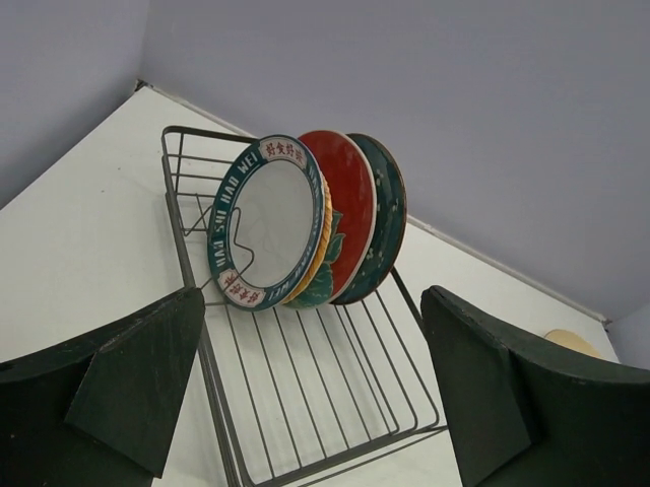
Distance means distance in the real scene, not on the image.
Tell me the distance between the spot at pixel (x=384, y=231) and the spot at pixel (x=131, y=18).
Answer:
approximately 49.9 cm
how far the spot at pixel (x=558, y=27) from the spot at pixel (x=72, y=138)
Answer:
approximately 71.7 cm
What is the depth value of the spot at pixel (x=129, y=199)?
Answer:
approximately 50.8 cm
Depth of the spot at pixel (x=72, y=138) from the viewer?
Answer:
approximately 56.2 cm
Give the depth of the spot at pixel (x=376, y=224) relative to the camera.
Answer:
approximately 41.8 cm
